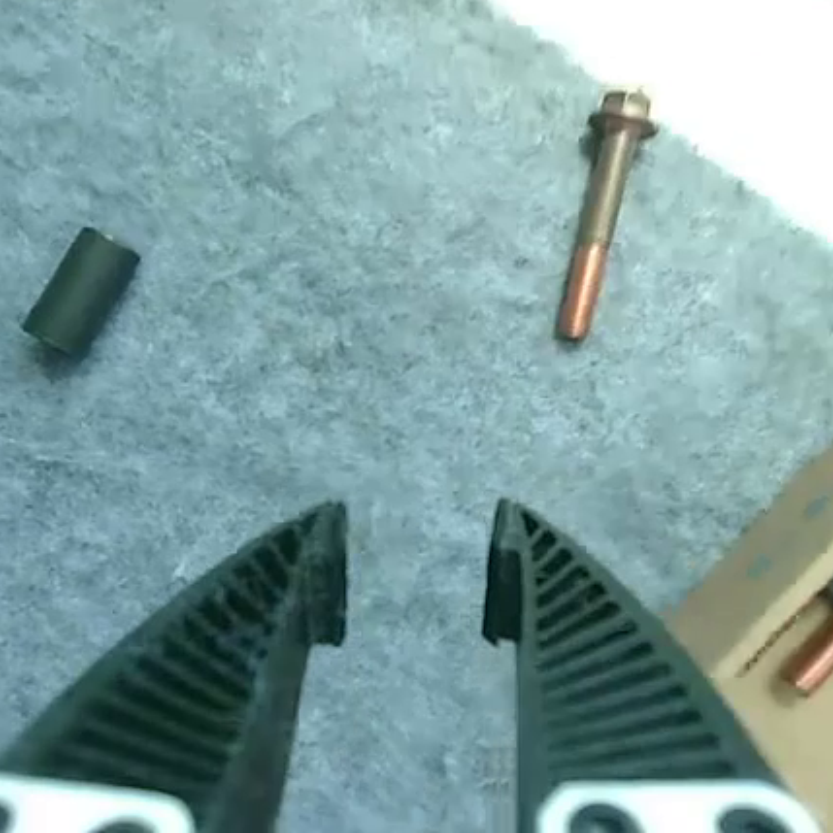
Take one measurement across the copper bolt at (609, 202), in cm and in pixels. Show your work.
Real size ≈ 7.0 cm
Edge pixels: (589, 330), (628, 89)
Size in pixels = √((628 - 589)² + (330 - 89)²) = 244 px
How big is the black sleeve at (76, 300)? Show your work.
Real size ≈ 3.3 cm
Edge pixels: (48, 347), (114, 241)
Size in pixels = √((114 - 48)² + (347 - 241)²) = 125 px
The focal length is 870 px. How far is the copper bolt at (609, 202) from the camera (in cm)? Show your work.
Depth = focal length × real size / size in pixels = 870 × 7.0 / 244 = 25.0 cm
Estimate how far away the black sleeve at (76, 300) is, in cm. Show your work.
Depth = focal length × real size / size in pixels = 870 × 3.3 / 125 = 23.0 cm
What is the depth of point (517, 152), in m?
0.266
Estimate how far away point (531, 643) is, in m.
0.097
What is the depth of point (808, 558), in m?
0.205
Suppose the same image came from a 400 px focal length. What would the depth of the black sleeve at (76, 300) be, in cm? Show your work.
Depth = focal length × real size / size in pixels = 400 × 3.3 / 125 = 10.6 cm
